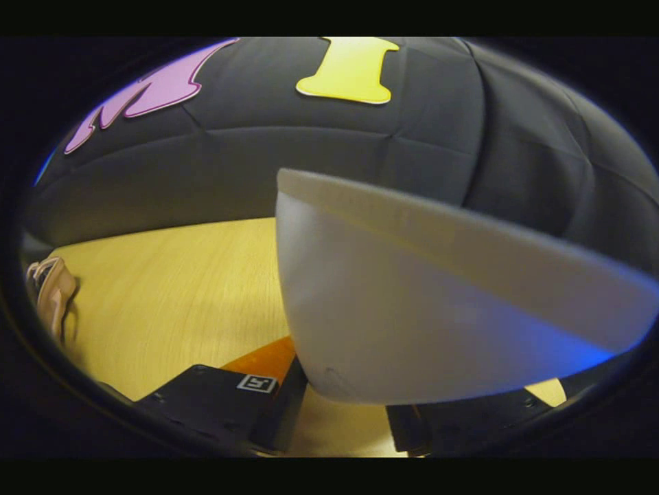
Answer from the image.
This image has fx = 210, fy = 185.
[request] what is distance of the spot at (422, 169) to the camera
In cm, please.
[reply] Roughly 40.9 cm from the viewpoint.
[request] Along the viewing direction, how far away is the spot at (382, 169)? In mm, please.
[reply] Depth: 396 mm.
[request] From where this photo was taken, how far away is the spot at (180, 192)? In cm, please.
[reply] 31.8 cm from the camera.
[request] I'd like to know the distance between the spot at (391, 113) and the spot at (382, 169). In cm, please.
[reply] They're about 14.7 cm apart.
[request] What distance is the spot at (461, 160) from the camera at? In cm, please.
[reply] Its depth is about 39.8 cm.
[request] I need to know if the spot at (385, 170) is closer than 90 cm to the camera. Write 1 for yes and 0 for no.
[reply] 1
